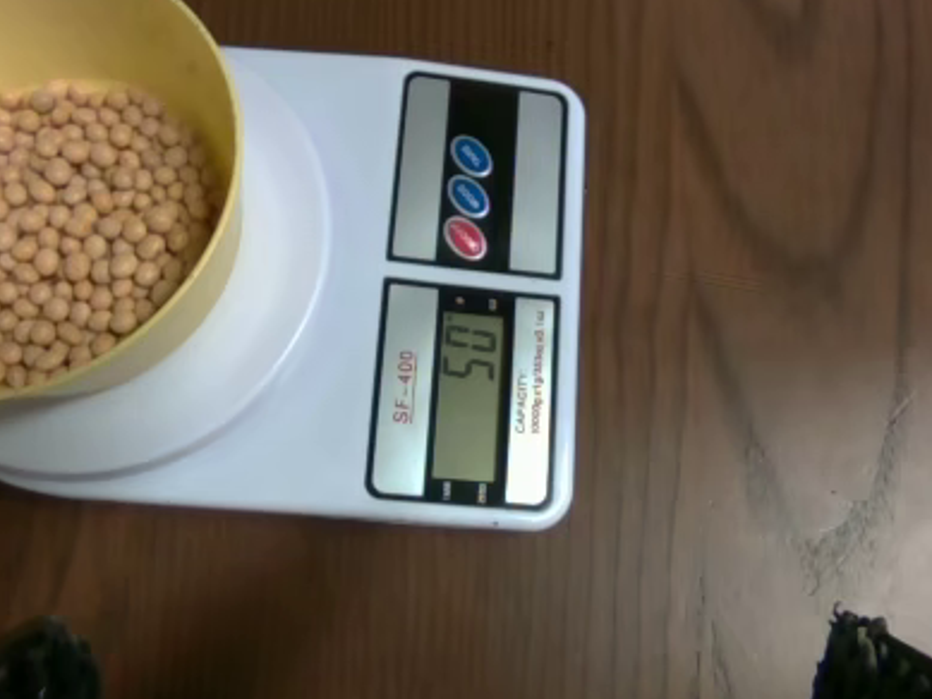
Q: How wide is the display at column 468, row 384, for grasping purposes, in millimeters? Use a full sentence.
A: Side to side, the width of the display at column 468, row 384 is about 21 millimeters.
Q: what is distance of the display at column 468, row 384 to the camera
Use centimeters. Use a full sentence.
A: The display at column 468, row 384 sits 23.9 centimeters from the camera.
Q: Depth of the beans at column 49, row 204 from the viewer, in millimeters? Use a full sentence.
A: Seen from the camera, the beans at column 49, row 204 lies at a depth of 218 millimeters.
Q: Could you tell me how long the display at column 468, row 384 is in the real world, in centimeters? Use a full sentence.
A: A ruler laid along the display at column 468, row 384 would read about 5.2 centimeters.
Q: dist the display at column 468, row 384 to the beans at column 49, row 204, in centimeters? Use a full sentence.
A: The 3D distance between the display at column 468, row 384 and the beans at column 49, row 204 comes to 13.0 centimeters.
